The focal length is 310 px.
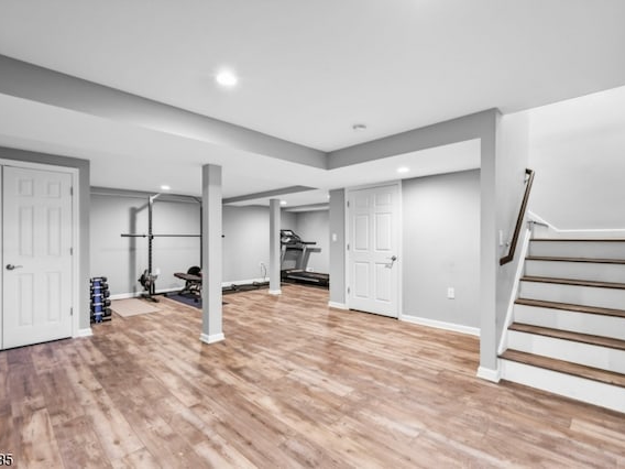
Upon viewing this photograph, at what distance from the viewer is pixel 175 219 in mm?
7449

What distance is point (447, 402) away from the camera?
2.43 metres

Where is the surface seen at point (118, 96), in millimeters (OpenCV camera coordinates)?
(-1527, -1085, 2365)

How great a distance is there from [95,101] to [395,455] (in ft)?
10.4

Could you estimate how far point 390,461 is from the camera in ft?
5.81

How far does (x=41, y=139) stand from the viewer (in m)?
2.78

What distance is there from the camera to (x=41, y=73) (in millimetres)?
2039

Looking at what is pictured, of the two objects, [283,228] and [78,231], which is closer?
[78,231]

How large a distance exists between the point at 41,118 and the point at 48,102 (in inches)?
13.6

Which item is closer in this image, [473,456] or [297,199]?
[473,456]

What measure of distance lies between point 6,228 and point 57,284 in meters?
0.84

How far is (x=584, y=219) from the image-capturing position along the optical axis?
4235 mm

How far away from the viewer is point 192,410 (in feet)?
7.46

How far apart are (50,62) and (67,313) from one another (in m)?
3.17

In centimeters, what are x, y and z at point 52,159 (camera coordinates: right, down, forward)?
(-326, -94, 375)

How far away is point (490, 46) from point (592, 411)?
2658 mm

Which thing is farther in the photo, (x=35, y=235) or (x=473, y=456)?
(x=35, y=235)

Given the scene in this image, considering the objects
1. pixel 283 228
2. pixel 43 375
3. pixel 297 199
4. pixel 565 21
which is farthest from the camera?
pixel 283 228

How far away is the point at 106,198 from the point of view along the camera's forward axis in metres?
6.39

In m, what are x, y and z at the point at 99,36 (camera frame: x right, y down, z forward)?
(-1.24, -1.15, 1.74)

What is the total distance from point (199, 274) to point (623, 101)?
7.55 meters

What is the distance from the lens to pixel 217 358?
3.28 m

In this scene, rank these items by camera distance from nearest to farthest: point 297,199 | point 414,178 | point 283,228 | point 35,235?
point 35,235, point 414,178, point 297,199, point 283,228
